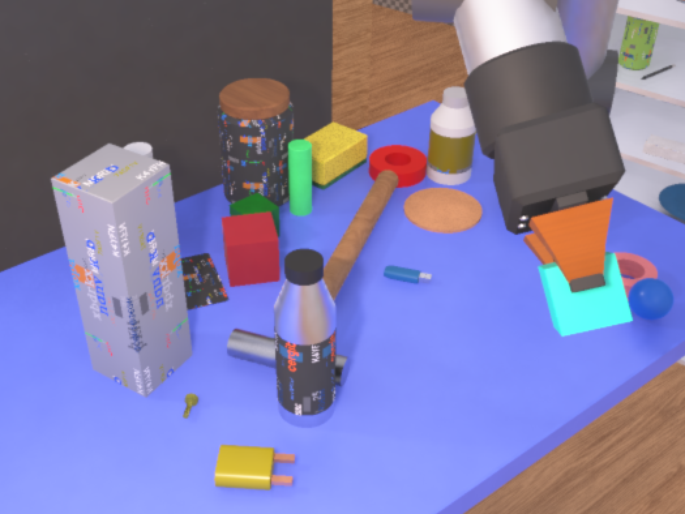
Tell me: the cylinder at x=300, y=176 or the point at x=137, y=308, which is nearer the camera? the point at x=137, y=308
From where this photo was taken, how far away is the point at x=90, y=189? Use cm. about 63.4 cm
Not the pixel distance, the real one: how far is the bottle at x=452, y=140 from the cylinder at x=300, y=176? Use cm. about 18.6 cm
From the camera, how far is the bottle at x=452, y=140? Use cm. about 99.8 cm
